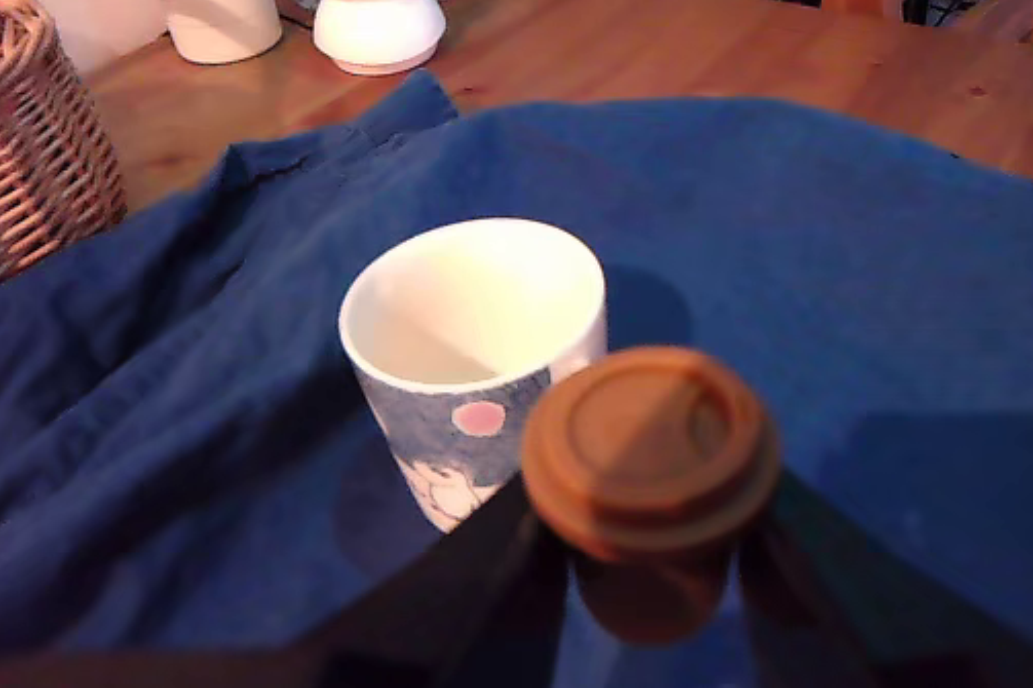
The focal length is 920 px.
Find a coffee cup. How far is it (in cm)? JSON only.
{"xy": [475, 356], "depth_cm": 32.3}
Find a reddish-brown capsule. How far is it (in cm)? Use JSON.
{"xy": [652, 463], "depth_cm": 10.2}
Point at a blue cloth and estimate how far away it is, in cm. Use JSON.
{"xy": [933, 298], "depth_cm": 36.6}
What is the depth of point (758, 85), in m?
0.55
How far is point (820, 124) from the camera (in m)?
0.43
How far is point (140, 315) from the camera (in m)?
0.38
